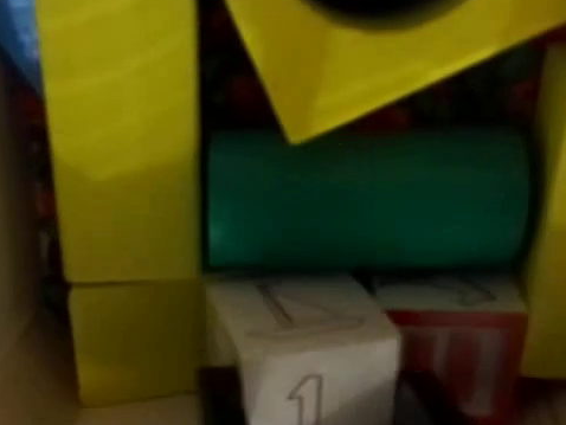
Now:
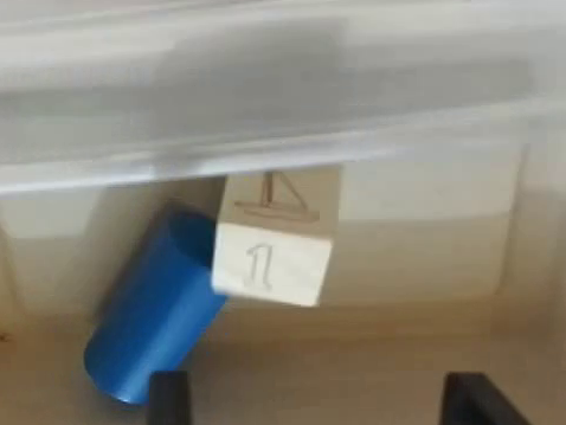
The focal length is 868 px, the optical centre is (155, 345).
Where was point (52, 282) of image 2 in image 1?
out of view
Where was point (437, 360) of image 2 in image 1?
out of view
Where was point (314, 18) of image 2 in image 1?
out of view
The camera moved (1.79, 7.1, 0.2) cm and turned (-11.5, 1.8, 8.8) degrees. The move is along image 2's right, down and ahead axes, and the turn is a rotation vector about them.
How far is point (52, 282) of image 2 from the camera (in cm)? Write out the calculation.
Match in image 1: out of view, so can't triangulate
Depth ≈ 30.7 cm
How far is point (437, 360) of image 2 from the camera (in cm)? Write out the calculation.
Match in image 1: out of view, so can't triangulate
Depth ≈ 31.1 cm
